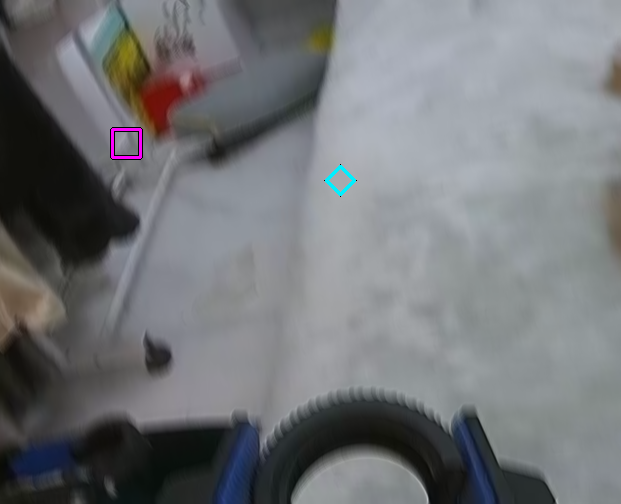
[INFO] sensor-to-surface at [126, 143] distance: 140.2 cm
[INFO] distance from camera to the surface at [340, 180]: 32.0 cm
